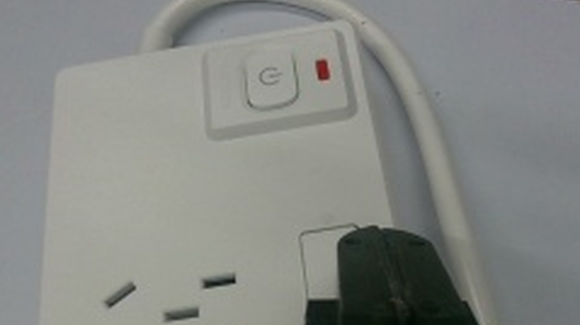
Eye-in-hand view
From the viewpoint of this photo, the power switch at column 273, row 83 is 14 centimeters away.
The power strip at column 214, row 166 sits 13 centimeters from the camera.
